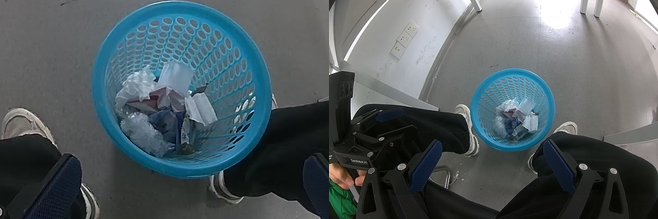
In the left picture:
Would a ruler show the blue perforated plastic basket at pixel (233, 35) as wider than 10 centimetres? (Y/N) Y
